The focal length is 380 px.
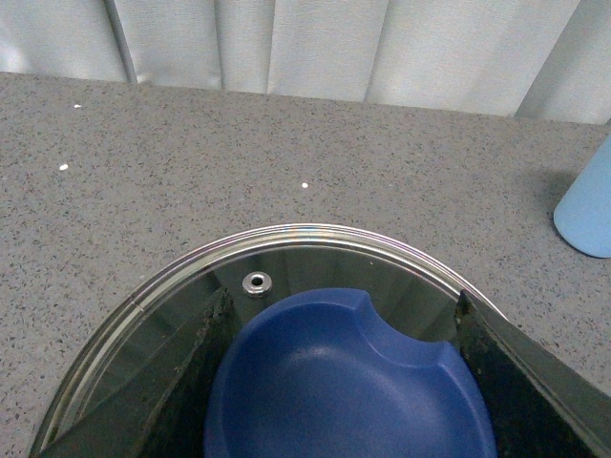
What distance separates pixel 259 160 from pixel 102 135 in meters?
0.132

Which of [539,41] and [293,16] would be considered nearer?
[293,16]

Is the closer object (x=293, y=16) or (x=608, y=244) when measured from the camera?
(x=608, y=244)

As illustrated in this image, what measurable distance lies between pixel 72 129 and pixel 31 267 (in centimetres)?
13.7

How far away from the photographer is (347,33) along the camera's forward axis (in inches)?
12.70

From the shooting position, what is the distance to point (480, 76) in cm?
36.3

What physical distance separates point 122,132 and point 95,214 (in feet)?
0.297

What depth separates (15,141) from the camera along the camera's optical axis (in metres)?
0.300

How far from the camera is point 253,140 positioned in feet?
1.081

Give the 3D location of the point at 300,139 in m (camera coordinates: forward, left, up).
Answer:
(0.337, 0.004, 0.084)

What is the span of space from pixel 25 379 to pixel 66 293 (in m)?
0.051

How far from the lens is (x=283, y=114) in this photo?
356 millimetres

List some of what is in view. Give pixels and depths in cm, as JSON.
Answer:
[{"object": "blue knob", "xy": [344, 382], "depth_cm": 8.4}]

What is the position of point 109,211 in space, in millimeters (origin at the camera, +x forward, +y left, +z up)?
(268, 139, 17)

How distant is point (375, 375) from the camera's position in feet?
0.279

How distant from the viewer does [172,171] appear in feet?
0.979

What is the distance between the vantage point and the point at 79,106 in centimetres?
33.4

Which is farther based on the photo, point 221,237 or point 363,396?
point 221,237
